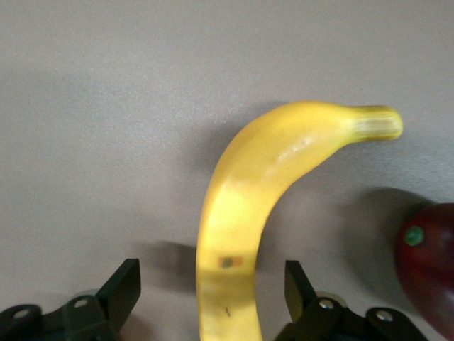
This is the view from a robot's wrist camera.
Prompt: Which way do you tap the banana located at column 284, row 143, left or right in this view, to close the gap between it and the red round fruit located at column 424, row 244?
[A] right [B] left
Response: A

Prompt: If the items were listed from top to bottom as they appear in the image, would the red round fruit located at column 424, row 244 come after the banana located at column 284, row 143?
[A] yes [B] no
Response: A

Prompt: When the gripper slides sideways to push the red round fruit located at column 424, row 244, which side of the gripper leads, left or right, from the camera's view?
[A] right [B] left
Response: A

